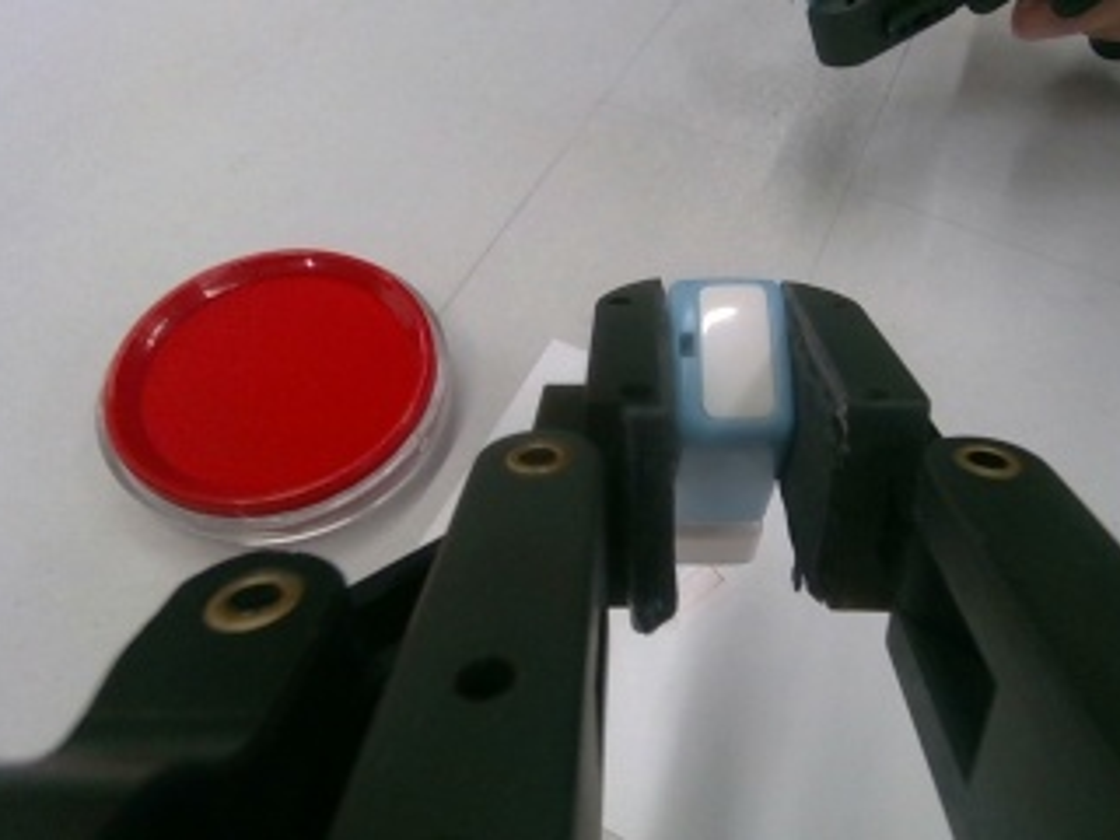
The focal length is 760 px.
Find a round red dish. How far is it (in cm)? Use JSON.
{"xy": [274, 393], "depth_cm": 18.2}
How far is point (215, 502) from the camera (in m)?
0.163
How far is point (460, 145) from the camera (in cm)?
25.0
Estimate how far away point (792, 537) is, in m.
0.100
